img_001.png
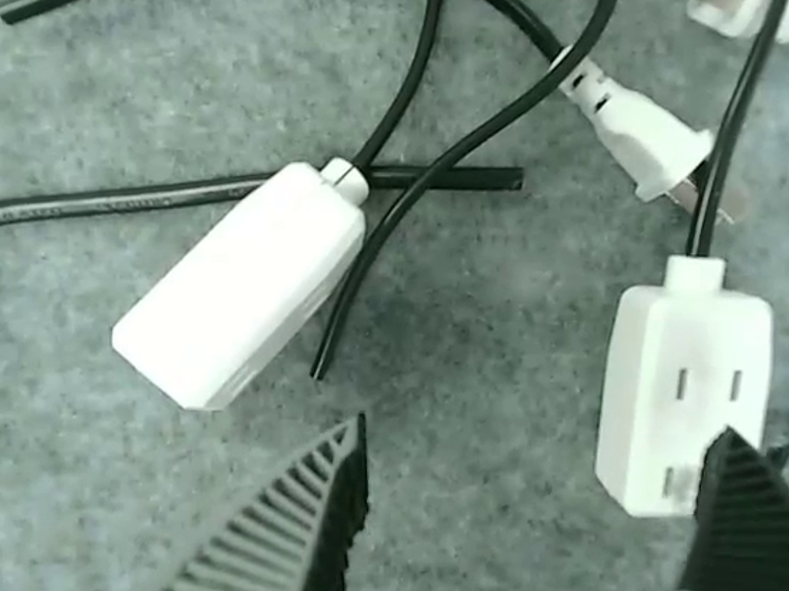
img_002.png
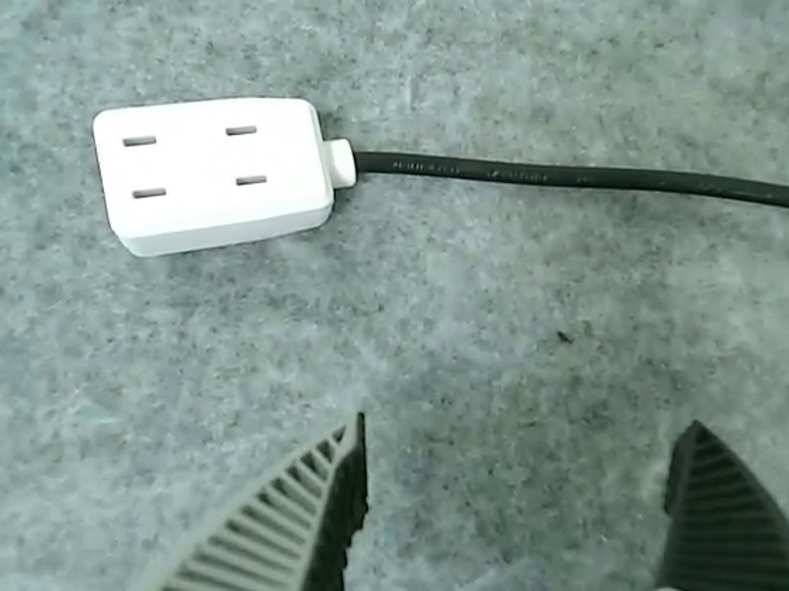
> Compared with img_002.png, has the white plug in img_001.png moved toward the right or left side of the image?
Right.
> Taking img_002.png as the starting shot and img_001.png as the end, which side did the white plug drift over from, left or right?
Left.
